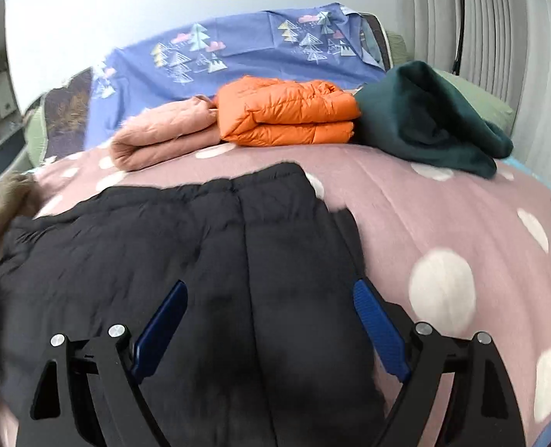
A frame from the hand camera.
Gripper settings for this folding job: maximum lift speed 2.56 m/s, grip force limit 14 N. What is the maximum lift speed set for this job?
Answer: The maximum lift speed is 2.56 m/s.
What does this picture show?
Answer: A two-fingered gripper with blue pads reaches toward a black padded garment on a pink polka-dot bed, with folded pink, orange and dark green items behind it.
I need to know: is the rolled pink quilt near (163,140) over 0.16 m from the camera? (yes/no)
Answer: Yes
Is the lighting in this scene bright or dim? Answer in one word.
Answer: Bright
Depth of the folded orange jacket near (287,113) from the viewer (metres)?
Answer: Estimated at 0.322 m.
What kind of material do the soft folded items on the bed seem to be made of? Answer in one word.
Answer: Fabric
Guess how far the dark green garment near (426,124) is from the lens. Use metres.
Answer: Maybe 0.241 m.
